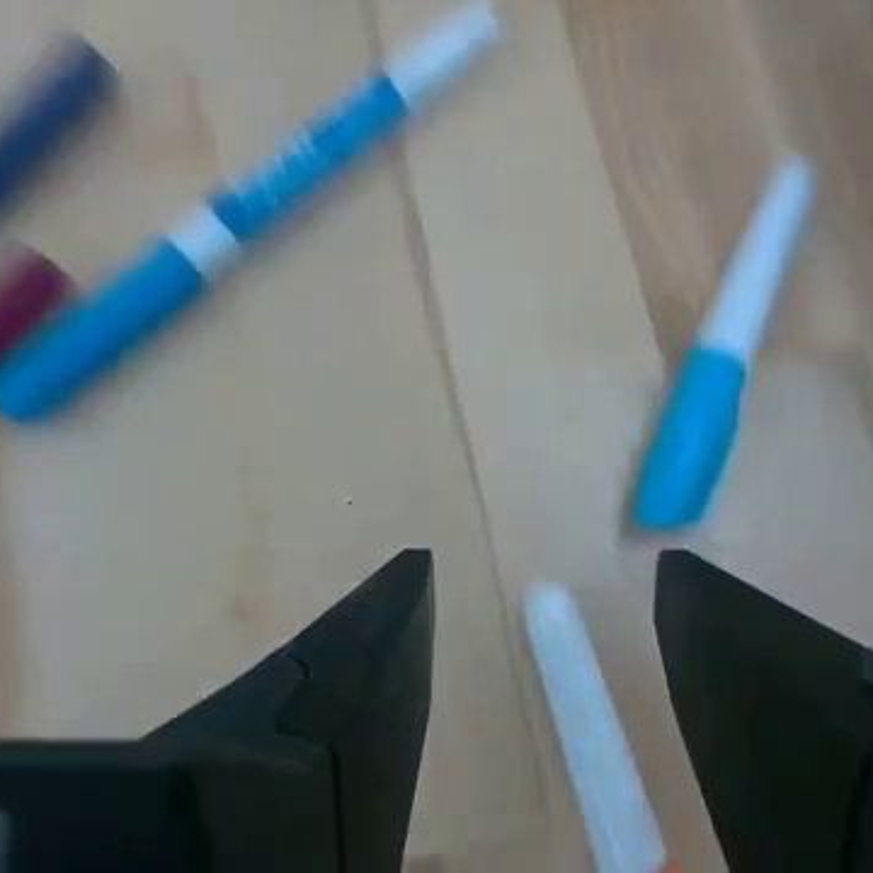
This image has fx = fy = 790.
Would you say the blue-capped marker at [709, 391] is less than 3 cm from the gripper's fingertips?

No

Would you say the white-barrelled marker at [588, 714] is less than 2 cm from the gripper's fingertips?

No

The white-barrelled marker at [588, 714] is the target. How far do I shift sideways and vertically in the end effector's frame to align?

1.1 cm right; 4.0 cm down

